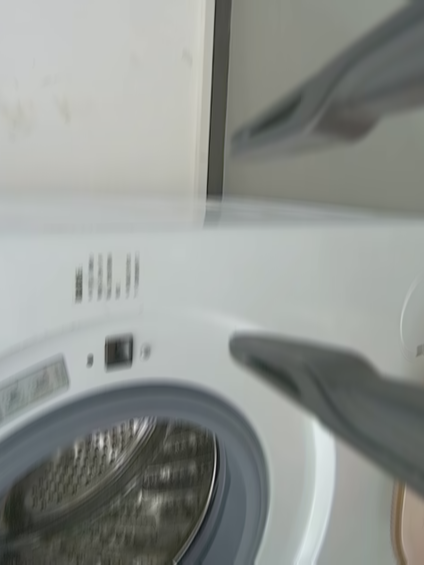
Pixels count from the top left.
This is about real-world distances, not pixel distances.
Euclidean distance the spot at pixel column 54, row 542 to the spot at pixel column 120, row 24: 95.0 cm
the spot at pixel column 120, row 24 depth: 83.5 cm
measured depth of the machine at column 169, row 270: 33.4 cm
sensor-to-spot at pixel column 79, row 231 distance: 29.2 cm
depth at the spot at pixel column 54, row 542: 76.0 cm
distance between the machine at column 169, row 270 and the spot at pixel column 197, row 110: 73.7 cm
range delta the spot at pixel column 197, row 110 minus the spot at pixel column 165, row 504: 21.7 cm
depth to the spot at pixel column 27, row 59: 76.6 cm
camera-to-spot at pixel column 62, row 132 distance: 83.0 cm
